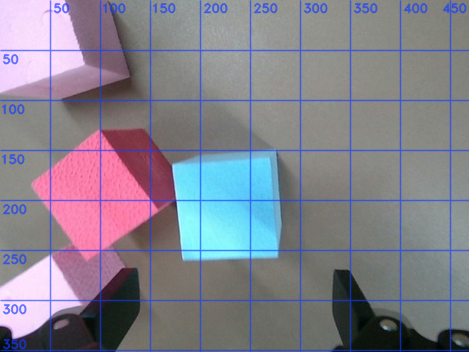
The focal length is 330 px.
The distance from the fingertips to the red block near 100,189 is 103 millimetres.
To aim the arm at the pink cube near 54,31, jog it 110 millimetres left and 137 millimetres up.
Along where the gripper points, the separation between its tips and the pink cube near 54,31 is 41 millimetres.
